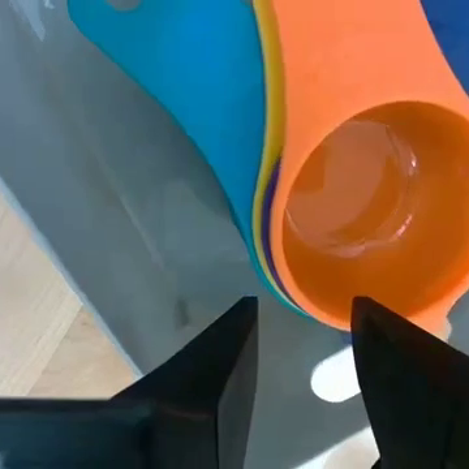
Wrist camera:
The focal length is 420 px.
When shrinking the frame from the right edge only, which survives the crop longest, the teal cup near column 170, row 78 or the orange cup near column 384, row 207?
the teal cup

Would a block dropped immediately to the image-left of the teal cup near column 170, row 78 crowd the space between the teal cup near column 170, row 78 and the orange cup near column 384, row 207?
no

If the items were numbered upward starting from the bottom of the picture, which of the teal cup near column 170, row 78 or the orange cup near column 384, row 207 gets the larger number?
the teal cup

